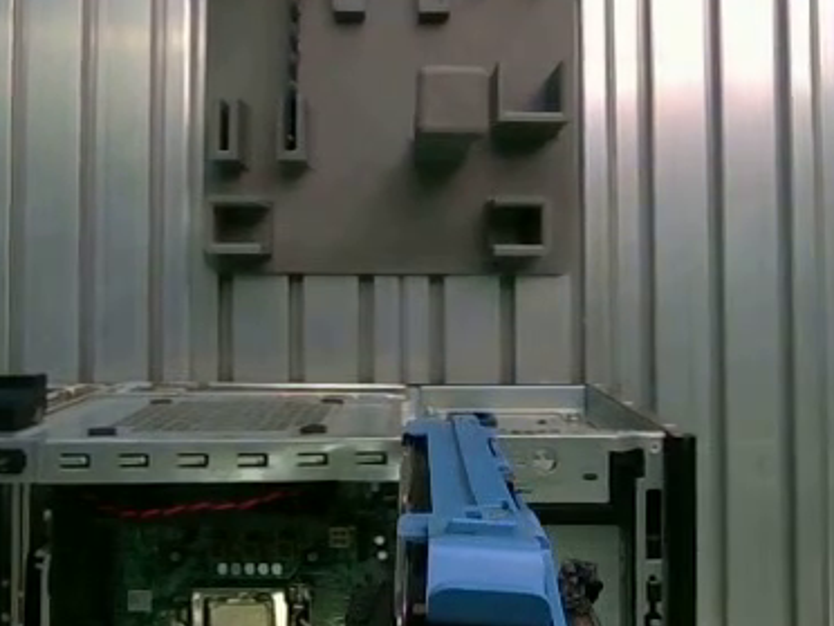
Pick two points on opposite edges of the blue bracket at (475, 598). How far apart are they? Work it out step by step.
Real size ≈ 1.9 cm
Endpoints: (425, 604), (556, 590)
Size in pixels = √((556 - 425)² + (604 - 590)²) = 132 px
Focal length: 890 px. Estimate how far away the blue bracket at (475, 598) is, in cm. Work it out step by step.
Distance = focal length · real size / size in pixels = 890 · 1.9 / 132 = 12.8 cm
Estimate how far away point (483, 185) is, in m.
0.50
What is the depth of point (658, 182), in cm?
50.5
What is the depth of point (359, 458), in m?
0.33
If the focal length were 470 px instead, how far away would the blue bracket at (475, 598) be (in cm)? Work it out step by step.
Distance = focal length · real size / size in pixels = 470 · 1.9 / 132 = 6.8 cm
